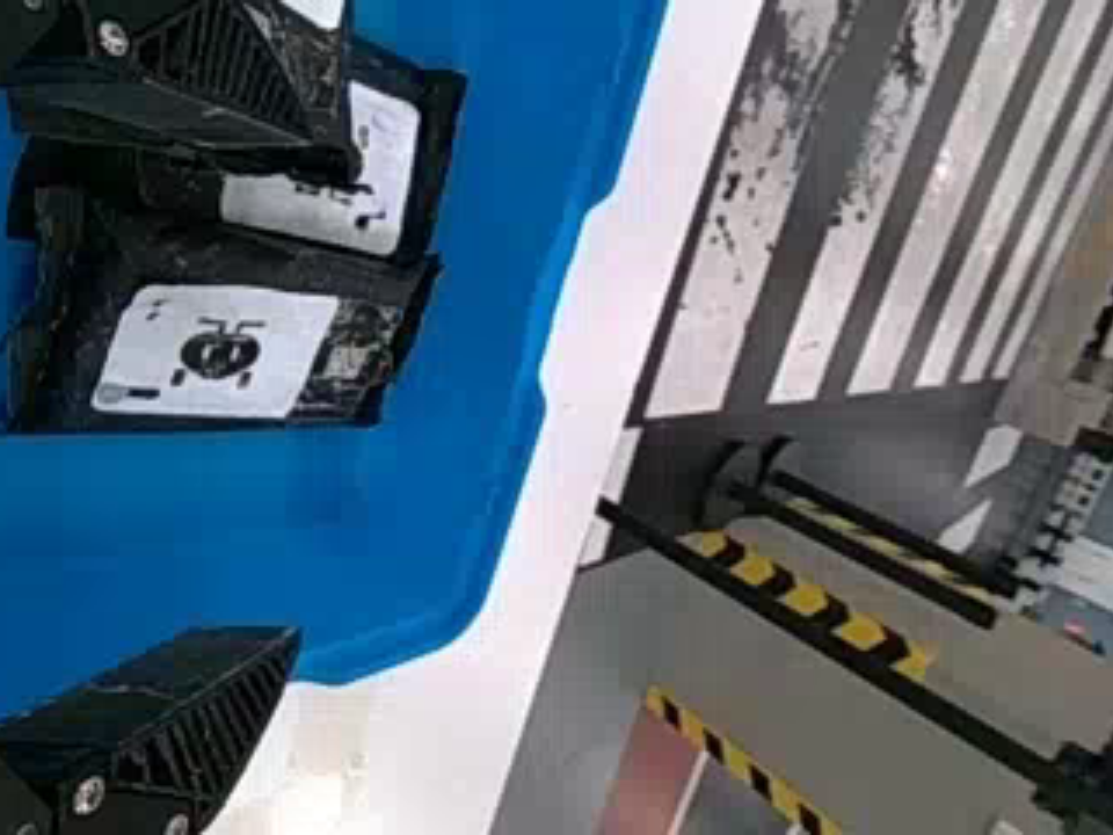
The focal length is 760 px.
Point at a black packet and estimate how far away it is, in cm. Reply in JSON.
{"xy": [199, 325], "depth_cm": 23.2}
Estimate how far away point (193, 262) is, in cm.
21.5
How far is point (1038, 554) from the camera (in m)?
10.436
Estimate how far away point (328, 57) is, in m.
0.208
